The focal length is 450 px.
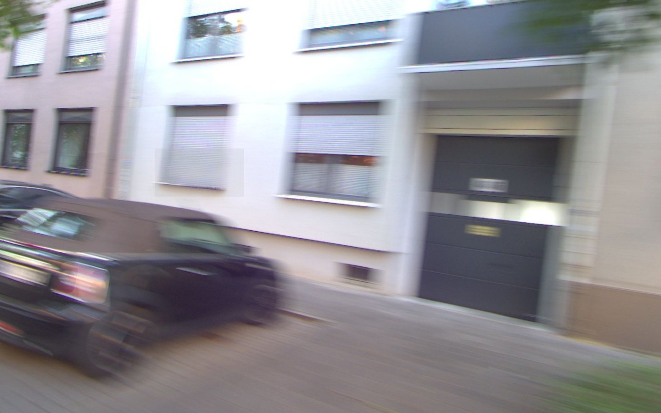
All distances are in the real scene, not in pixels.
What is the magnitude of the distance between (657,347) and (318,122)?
6.57 meters

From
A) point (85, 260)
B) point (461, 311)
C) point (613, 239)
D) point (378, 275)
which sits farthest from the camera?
point (378, 275)

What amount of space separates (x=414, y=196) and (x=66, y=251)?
6484mm

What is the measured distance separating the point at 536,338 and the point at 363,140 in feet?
14.5

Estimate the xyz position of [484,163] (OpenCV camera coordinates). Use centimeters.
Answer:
(276, -75, 847)

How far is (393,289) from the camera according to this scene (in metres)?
8.41

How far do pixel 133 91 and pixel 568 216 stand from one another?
1057cm

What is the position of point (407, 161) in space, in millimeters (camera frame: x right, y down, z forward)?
(1381, -776, 8427)

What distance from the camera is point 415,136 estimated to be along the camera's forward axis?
8.52 metres

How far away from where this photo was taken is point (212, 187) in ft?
34.5

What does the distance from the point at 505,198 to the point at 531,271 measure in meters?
1.29

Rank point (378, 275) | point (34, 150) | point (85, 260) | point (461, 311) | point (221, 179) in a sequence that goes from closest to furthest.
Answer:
point (85, 260) → point (461, 311) → point (378, 275) → point (221, 179) → point (34, 150)

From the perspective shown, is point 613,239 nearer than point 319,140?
Yes

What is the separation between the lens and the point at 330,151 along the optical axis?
9.16 metres

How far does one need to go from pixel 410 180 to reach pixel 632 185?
3.27 metres

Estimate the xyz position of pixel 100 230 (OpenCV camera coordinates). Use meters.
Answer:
(-1.92, 0.19, 3.60)

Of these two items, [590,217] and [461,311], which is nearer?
[590,217]

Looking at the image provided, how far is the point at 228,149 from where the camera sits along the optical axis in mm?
10388

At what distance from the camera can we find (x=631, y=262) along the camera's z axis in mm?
6858

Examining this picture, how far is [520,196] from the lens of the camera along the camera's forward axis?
8.11 metres

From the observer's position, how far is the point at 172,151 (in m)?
11.2

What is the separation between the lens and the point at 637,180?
691cm
